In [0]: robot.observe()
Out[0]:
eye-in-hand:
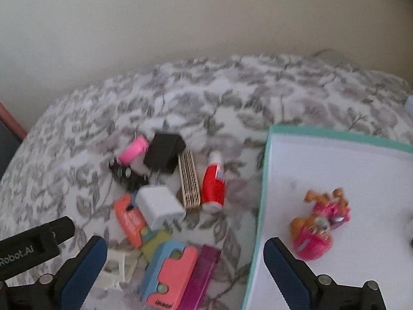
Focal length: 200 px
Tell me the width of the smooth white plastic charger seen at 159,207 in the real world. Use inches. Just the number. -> 1.7
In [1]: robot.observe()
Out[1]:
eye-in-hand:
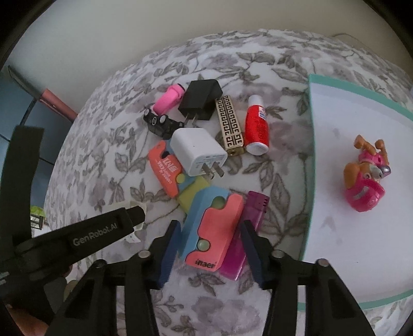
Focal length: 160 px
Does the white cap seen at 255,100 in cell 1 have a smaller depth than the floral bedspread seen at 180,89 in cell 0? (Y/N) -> Y
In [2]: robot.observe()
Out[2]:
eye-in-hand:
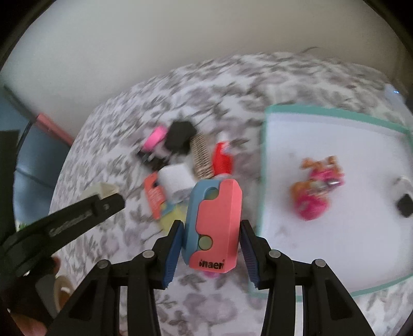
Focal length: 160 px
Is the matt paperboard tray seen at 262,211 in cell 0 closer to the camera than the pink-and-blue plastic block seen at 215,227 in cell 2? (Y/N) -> N
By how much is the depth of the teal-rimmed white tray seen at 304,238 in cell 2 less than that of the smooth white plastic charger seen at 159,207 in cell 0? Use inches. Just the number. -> 2.2
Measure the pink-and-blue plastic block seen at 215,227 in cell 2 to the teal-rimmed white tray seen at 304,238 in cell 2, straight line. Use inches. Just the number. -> 4.4
